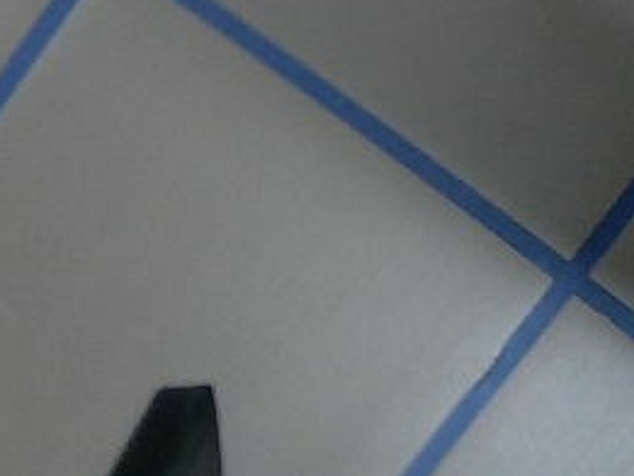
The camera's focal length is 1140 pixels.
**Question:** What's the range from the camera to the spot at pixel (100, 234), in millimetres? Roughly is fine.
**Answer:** 481

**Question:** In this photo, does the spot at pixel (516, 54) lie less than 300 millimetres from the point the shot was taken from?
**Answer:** No.

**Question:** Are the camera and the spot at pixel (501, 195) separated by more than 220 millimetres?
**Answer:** Yes.

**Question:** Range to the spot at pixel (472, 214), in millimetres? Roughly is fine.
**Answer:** 447

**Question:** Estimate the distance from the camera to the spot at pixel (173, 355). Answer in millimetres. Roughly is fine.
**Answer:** 484

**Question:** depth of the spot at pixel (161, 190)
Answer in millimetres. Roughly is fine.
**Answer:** 473

